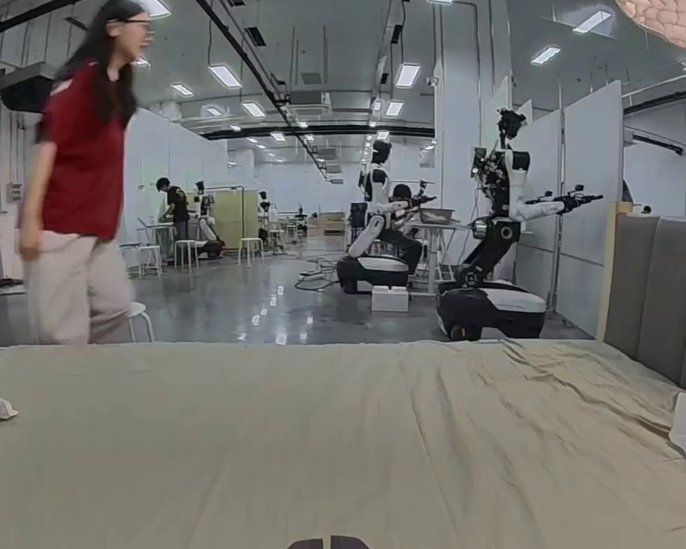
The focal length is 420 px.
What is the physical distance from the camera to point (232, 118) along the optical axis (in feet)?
24.131

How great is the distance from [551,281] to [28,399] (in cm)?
360.5

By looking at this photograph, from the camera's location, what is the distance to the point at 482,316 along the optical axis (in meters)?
2.477

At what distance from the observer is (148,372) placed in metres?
0.796

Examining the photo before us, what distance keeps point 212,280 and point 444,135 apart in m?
3.659

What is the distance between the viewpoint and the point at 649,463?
0.444m

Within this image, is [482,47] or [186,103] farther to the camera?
[186,103]

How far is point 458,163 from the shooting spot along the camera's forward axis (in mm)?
5650

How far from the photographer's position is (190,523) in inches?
14.22

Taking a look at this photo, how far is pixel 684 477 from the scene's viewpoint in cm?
39.7

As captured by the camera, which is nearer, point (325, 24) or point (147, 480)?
point (147, 480)

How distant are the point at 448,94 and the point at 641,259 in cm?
544.0

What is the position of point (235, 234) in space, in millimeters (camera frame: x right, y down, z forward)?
(-1752, -690, 6859)

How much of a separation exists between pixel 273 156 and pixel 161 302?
154.18 inches

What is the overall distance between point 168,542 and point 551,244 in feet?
12.060

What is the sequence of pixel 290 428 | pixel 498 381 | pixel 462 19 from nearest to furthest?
1. pixel 290 428
2. pixel 498 381
3. pixel 462 19

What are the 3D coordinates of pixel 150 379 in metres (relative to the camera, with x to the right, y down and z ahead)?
(-0.382, 0.194, 0.759)

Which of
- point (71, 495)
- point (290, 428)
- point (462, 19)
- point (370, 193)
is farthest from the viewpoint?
point (462, 19)

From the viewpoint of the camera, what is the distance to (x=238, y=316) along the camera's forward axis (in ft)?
11.582

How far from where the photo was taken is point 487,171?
2608mm

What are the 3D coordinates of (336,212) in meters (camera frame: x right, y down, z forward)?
(-0.109, -1.039, 7.026)

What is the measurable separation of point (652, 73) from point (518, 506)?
886.3 cm

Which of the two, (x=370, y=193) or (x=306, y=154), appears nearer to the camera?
(x=370, y=193)
